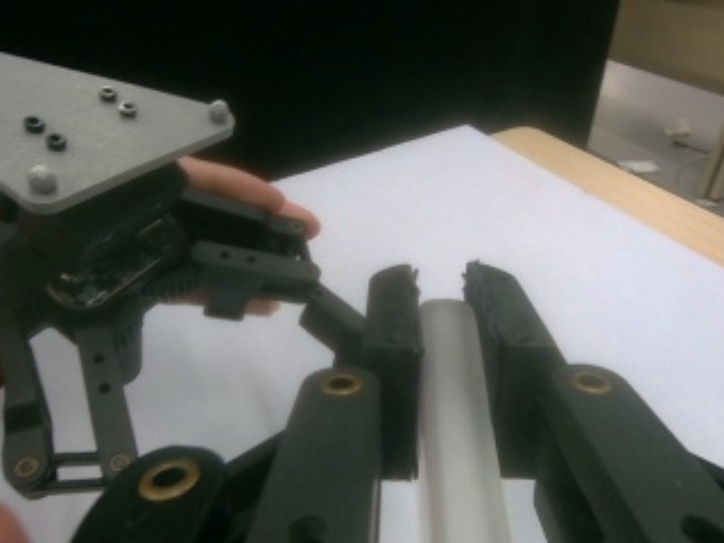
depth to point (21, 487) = 13.8 centimeters
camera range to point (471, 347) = 8.7 centimeters
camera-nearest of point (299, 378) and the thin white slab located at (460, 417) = the thin white slab located at (460, 417)
